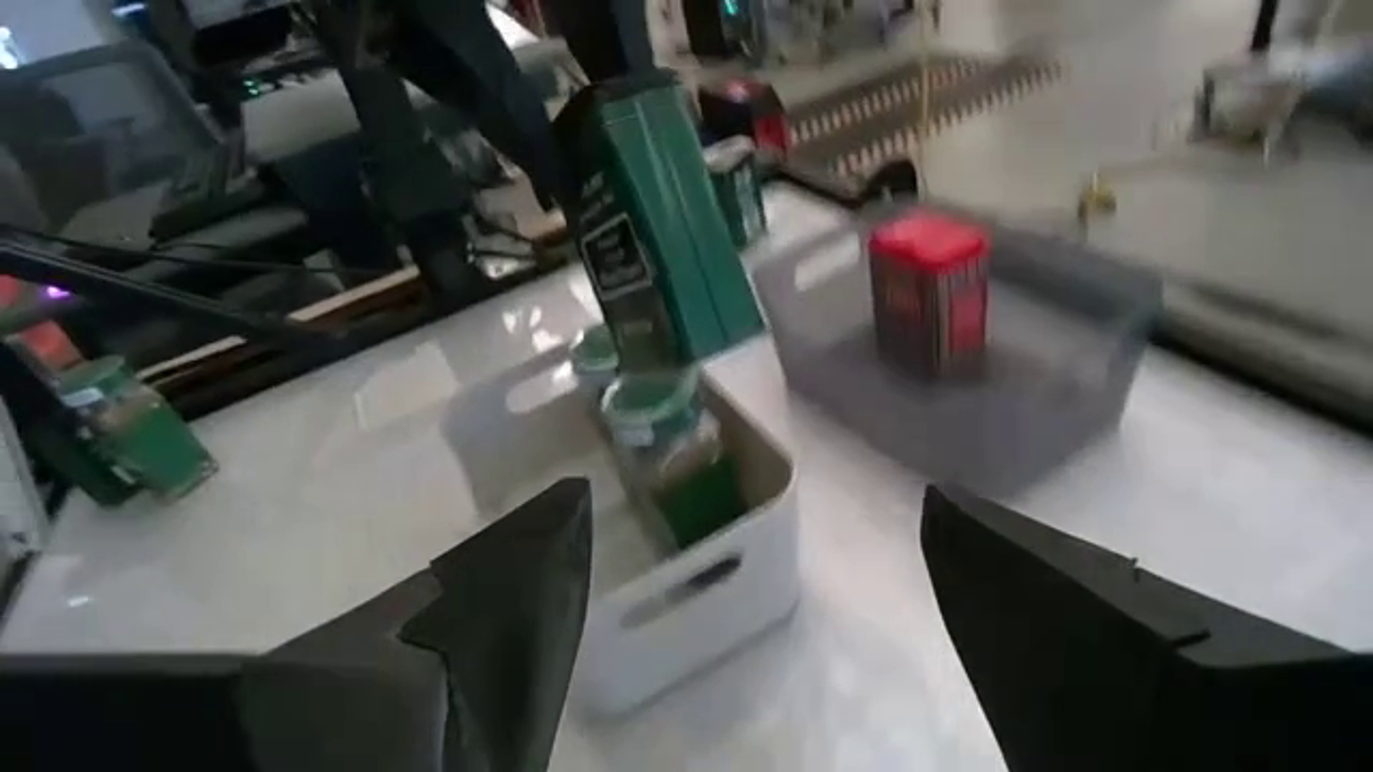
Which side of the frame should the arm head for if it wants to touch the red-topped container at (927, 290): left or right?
right
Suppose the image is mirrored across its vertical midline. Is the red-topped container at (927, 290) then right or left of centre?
left
